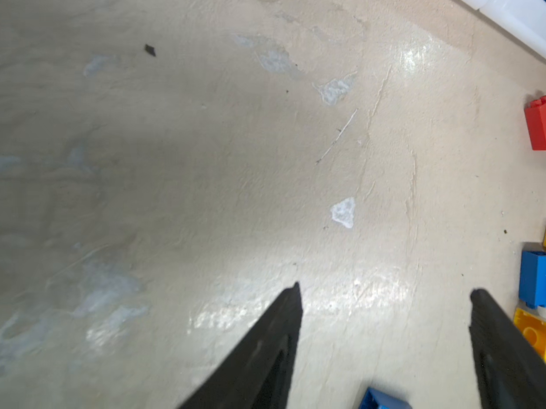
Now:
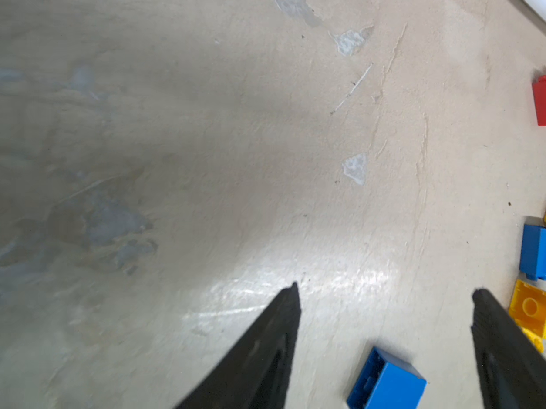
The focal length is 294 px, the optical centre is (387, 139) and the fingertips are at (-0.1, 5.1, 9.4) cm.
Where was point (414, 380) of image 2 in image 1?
out of view
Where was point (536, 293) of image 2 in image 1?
[535, 322]
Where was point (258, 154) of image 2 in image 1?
[247, 209]
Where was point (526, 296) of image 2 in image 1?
[526, 325]
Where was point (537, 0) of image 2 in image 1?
[522, 32]
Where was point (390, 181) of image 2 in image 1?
[379, 221]
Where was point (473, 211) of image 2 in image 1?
[466, 243]
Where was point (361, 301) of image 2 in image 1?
[354, 343]
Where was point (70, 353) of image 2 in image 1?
out of view
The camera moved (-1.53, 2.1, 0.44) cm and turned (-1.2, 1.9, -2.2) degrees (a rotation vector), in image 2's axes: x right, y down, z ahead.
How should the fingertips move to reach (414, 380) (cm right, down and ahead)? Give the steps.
In image 1: out of view, so can't triangulate
Depth: about 17.9 cm
Right of the camera: about 1.7 cm
Down from the camera: about 13.8 cm
Offset = (right, down, depth) - fingertips = (1.7, 13.8, 17.9) - (-0.1, 5.1, 9.4) = (1.8, 8.7, 8.5) cm
Between the fingers? no
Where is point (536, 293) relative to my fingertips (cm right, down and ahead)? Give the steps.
In image 1: (535, 322)
Lens distortion: small
Corrected for the turn = (535, 322) rotated by (1.2, -1.9, 2.2) degrees = (514, 316)
Shift in y = 316 - 293 = 23 px
Pixels from centre = 316 - 139 = 177 px
Depth = (focal length * move down - pixels from centre * move ahead) / shift = (294 * 2.1 - 177 * 0.44) / 23 = (617.4 - 77.88) / 23 = 539.52 / 23 = 23.5 cm
Right of the camera: about 12.0 cm
Down from the camera: about 11.5 cm
Offset = (right, down, depth) - fingertips = (12.0, 11.5, 23.5) - (-0.1, 5.1, 9.4) = (12.1, 6.4, 14.1) cm
Between the fingers? no
